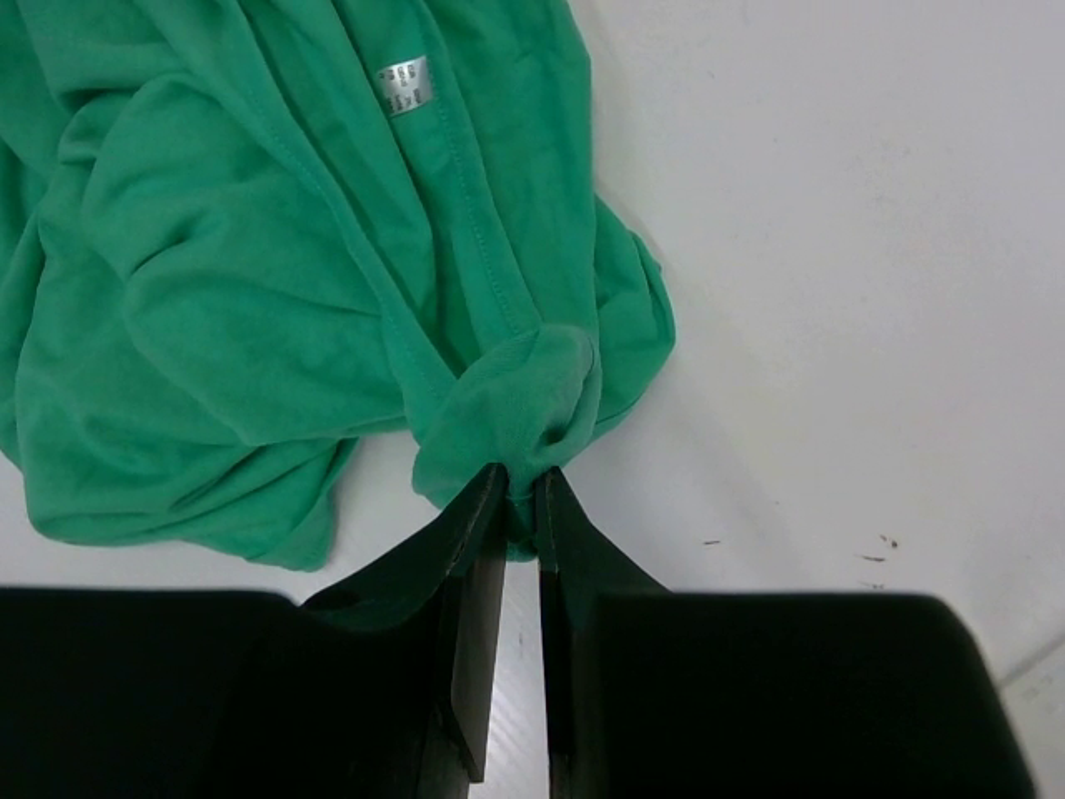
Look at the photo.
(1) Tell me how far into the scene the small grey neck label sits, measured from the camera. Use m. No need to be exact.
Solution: 0.21 m
